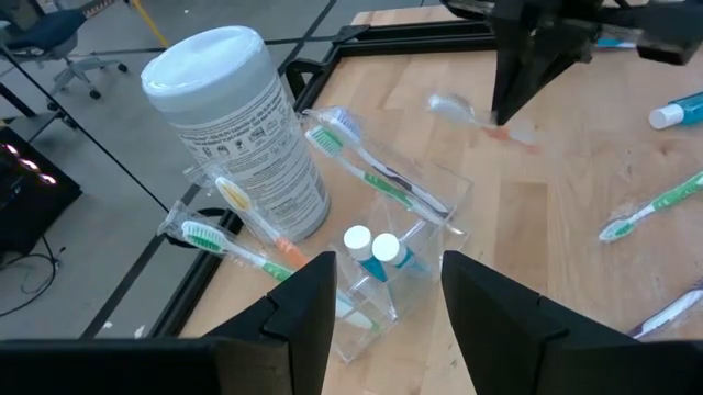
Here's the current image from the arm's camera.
**Question:** What is the depth value of the green-and-white toothbrush @ (621, 226)? Tell me briefly.
**Answer:** Maybe 32.8 centimetres.

**Question:** Measure the sideways offset of the green-and-white toothbrush @ (621, 226) from the jaws. Answer in a sentence.
**Answer:** It comes to 23.7 centimetres to the right.

